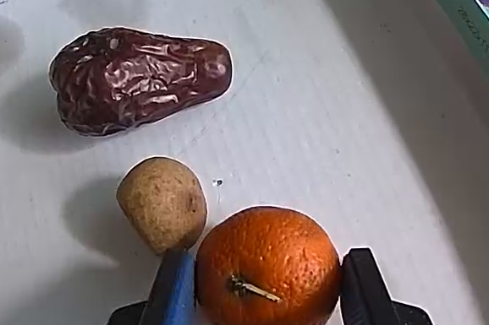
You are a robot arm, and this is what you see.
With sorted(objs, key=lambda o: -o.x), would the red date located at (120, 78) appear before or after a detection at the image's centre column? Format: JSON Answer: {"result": "after"}
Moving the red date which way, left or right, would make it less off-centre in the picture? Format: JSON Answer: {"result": "right"}
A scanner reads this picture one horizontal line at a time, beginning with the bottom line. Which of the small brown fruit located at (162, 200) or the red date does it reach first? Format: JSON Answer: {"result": "the small brown fruit"}
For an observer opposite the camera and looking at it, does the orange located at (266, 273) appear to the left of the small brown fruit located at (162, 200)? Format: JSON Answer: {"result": "yes"}
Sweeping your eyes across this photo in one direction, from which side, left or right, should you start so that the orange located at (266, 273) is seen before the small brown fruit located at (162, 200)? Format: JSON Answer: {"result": "right"}
